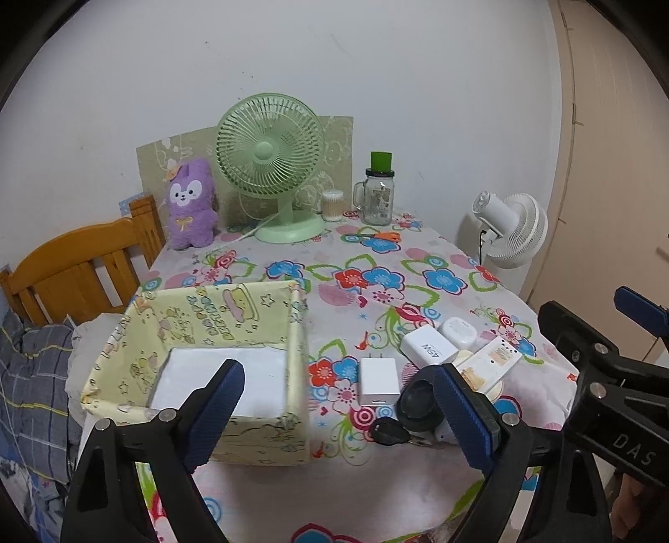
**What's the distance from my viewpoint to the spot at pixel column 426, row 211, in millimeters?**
811 millimeters

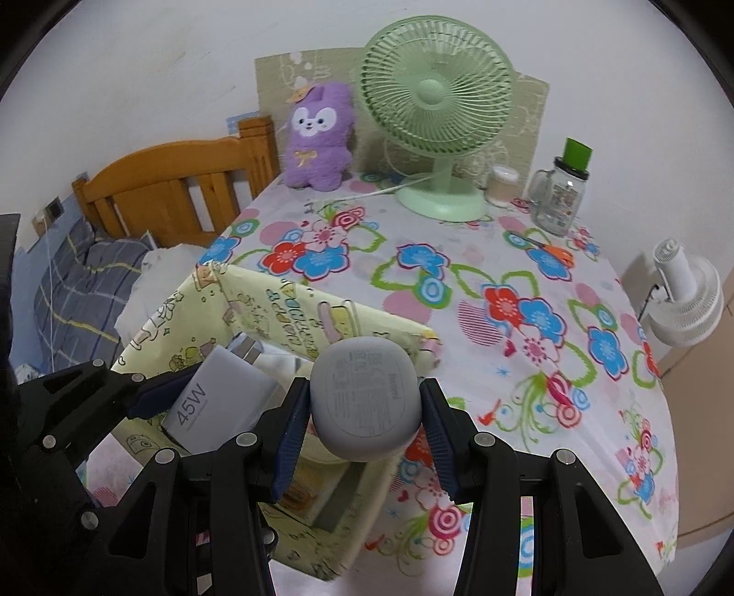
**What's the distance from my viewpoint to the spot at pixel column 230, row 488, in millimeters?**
55 millimeters

